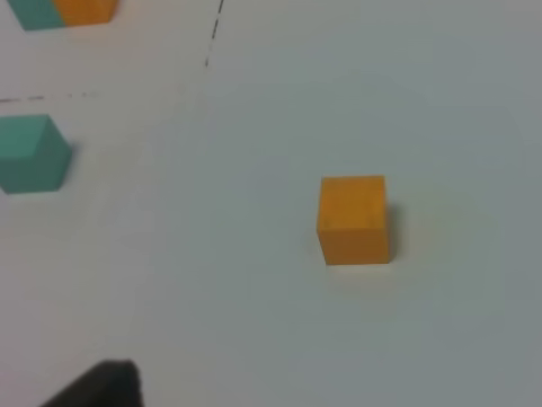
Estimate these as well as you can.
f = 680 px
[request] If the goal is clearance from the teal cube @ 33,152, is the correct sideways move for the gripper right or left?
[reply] Right
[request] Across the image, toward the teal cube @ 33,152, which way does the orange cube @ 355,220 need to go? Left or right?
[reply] Left
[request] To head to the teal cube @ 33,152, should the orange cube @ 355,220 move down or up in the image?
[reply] Up
